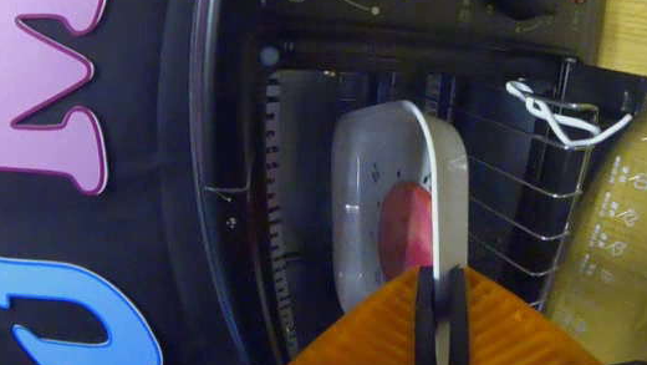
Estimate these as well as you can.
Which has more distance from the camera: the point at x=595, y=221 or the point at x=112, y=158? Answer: point at x=112, y=158
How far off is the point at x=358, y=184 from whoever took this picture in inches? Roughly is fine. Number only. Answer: 8
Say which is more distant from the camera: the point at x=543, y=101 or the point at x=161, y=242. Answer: point at x=161, y=242
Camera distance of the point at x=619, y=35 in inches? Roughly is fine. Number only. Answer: 6
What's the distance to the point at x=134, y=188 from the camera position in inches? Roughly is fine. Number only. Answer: 21
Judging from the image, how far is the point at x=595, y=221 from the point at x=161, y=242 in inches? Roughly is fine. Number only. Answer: 22
